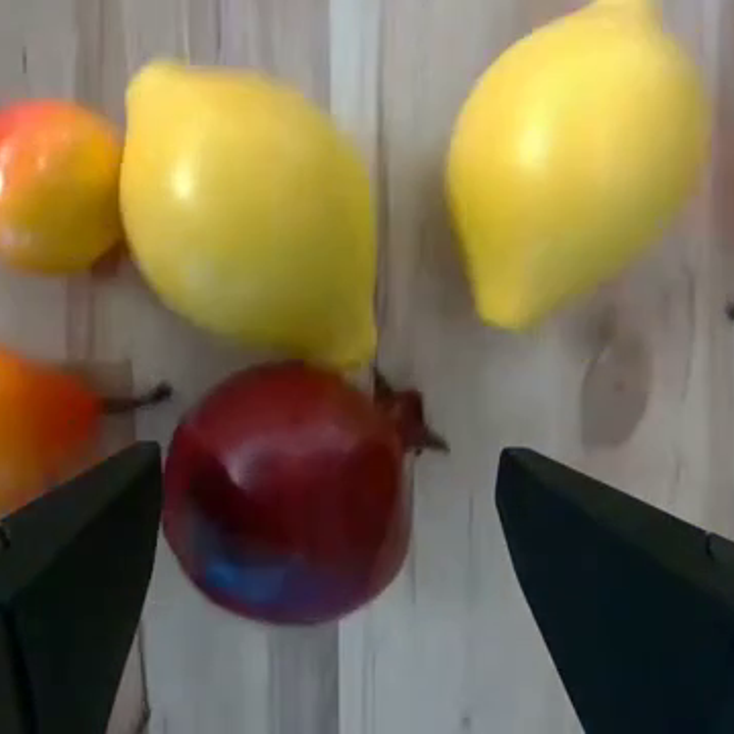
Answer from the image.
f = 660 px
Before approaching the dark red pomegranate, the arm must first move 0.8 cm left and 0.1 cm down.
